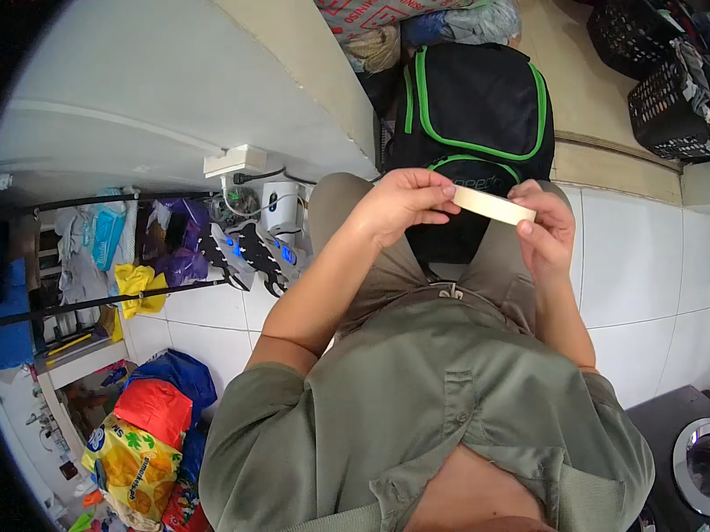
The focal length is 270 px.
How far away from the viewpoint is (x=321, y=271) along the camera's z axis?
11.57 inches

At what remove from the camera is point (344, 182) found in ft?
1.505

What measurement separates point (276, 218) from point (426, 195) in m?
0.620

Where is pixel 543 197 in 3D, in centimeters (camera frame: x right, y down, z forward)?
(16.8, -6.4, 19.9)

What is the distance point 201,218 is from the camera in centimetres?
78.9

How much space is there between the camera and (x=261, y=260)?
0.653 m

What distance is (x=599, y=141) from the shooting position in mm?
507

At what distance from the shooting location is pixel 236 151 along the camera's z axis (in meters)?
0.460

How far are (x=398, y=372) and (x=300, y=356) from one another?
0.141 m

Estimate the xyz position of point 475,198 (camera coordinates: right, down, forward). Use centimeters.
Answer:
(10.7, -6.3, 22.4)

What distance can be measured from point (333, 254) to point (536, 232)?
0.202 metres

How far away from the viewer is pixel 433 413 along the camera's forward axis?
18.7cm

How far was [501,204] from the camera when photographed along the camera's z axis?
0.691 feet

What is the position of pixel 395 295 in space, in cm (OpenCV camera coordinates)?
(6.7, 4.9, 45.2)

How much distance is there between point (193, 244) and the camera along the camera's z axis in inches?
30.32
